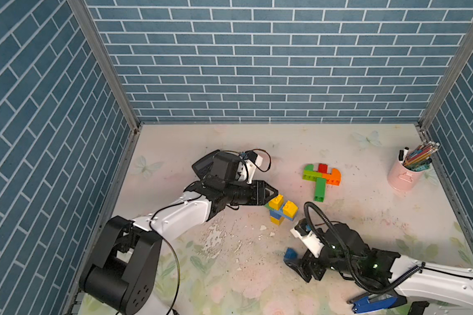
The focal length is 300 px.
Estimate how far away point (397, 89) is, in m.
1.15
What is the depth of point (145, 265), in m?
0.45
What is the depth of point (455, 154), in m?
1.09
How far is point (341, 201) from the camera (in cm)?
101.4
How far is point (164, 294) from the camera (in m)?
0.83
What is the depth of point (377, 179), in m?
1.07
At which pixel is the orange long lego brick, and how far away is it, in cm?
(334, 178), 104.3 cm
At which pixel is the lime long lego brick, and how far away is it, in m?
(310, 175), 1.059 m
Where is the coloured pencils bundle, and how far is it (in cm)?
(417, 159), 97.0 cm
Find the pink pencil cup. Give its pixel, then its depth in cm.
(403, 178), 98.3 cm
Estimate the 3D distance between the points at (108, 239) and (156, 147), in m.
0.72
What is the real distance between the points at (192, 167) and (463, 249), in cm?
89.2
